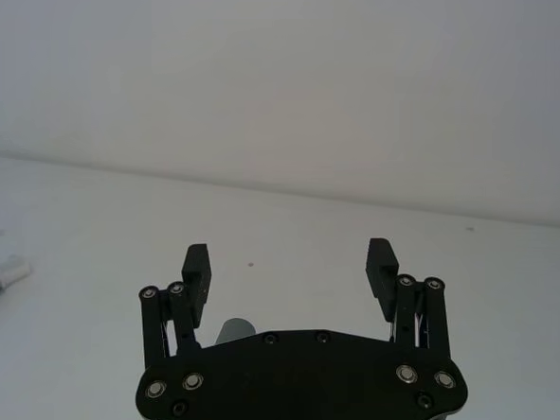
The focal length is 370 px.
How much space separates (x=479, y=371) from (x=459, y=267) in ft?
0.376

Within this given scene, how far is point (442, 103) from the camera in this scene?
38.2 centimetres

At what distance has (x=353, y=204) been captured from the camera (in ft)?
1.505

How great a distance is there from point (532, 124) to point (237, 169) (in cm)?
33.3

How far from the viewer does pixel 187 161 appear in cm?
50.7

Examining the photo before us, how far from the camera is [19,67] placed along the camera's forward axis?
0.488 metres

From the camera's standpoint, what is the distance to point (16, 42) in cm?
46.9

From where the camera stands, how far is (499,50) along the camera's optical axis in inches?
13.68

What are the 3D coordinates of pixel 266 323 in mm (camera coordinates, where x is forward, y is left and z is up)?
(307, 11, -94)

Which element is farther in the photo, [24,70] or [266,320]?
[24,70]

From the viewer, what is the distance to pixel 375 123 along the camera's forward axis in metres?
0.411

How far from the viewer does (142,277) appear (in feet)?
1.133

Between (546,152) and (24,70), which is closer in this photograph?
(546,152)

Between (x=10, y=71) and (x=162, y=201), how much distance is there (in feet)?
0.938

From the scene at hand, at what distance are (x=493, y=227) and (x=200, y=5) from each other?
404mm

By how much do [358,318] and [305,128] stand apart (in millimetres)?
226

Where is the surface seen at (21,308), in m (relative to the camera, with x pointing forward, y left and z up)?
(0.310, 0.219, -0.084)

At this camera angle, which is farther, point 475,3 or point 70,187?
point 70,187

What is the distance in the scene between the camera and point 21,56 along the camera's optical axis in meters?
0.478

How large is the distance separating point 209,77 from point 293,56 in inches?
4.06

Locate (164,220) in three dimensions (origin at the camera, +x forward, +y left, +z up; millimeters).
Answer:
(422, 132, -12)
